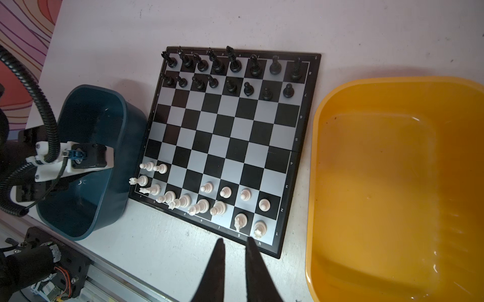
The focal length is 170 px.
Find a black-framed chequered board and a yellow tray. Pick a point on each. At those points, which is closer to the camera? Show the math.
Black-framed chequered board: at (225, 139), depth ≈ 27.7 cm
Yellow tray: at (395, 219), depth ≈ 21.4 cm
Compare the depths: 21.4 < 27.7
Answer: yellow tray
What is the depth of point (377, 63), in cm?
24.3
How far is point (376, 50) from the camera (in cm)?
24.6
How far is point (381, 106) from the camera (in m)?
0.22
